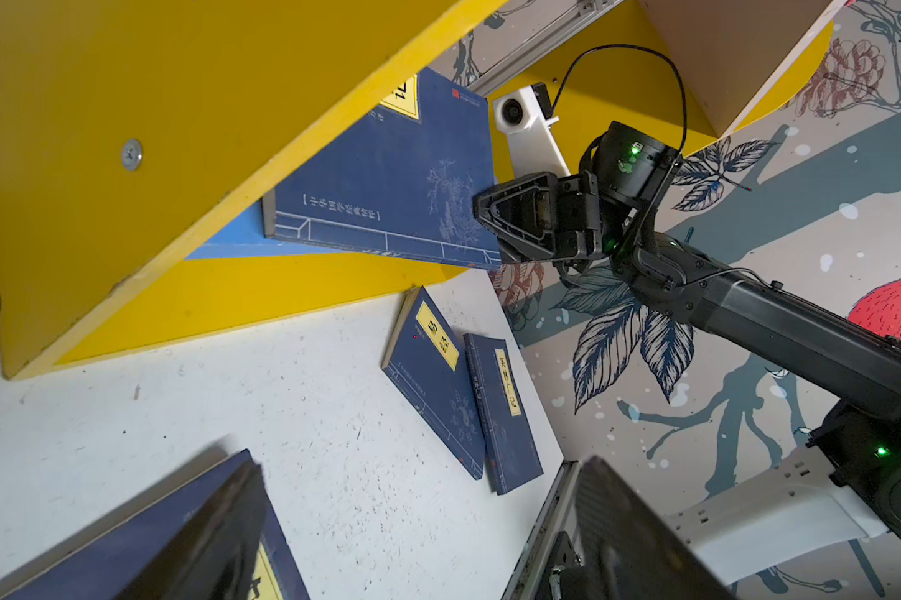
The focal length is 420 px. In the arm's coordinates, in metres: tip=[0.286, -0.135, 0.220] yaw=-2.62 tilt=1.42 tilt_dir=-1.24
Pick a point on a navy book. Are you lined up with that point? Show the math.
Navy book: at (424, 364)
Where the gripper would land if it went straight down: below the image
Error right in the image ≈ 0.258 m
Error up in the image ≈ 0.244 m
Image right, in the arm's axes = (cos(yaw), sin(yaw)) = (cos(-2.62), sin(-2.62)) = (-0.867, -0.498)
Image up, in the arm's axes = (-sin(yaw), cos(yaw)) = (0.498, -0.867)
Move = error right · image right + error up · image up = 0.258 · (-0.867, -0.498) + 0.244 · (0.498, -0.867) = (-0.102, -0.340) m
Goal = tip + move = (0.286, -0.135) + (-0.102, -0.340) = (0.184, -0.475) m
Length of the move = √((-0.102)² + (-0.340)²) = 0.355 m
Lined up (within 0.02 m)? 0.355 ≥ 0.02, so no
